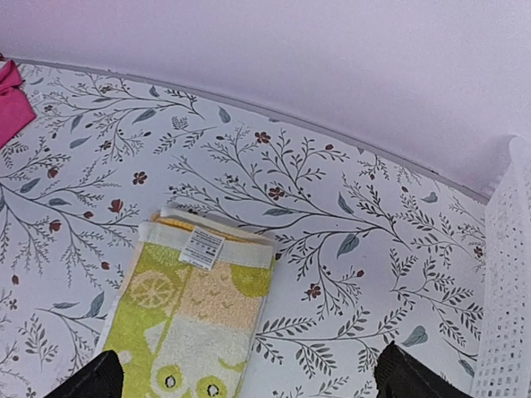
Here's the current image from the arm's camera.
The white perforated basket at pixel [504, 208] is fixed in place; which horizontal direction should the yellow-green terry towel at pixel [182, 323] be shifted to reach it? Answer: right
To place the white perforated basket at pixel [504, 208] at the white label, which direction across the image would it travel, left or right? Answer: left
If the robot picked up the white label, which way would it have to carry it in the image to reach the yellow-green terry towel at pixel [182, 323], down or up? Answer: down
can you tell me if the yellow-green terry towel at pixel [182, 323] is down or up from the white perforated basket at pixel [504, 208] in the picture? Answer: down
